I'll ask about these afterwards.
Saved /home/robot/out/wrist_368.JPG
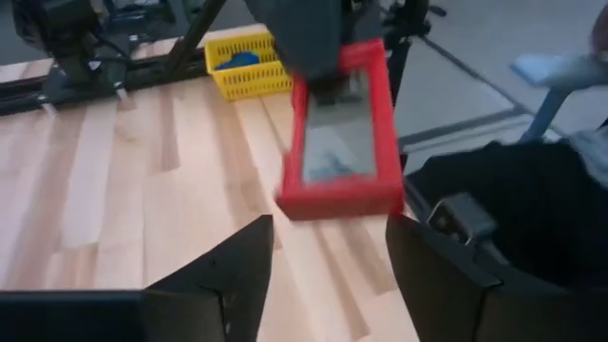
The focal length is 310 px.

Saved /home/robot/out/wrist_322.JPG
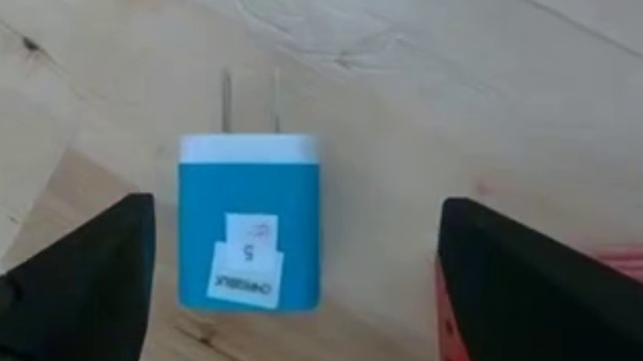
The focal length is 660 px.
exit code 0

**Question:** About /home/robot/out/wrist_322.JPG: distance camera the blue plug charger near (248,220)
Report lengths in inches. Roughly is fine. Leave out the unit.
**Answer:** 6

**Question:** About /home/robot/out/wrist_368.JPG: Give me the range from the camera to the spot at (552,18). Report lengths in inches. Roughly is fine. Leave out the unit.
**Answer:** 114

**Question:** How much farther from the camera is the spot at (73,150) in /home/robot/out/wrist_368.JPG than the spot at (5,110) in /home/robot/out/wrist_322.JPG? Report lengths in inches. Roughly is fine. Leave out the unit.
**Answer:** 10

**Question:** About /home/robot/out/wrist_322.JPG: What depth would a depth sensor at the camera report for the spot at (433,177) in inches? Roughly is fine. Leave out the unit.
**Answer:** 7

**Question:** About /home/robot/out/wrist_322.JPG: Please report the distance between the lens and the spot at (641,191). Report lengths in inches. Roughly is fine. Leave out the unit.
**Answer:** 7

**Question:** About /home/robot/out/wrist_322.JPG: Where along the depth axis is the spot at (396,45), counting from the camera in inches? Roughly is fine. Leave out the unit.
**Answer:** 7

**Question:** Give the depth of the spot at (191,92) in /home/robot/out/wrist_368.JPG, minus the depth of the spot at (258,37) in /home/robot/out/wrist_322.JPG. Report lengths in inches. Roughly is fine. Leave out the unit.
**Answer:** 13

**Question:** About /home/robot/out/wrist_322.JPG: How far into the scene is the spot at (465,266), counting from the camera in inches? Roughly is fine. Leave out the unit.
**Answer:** 4

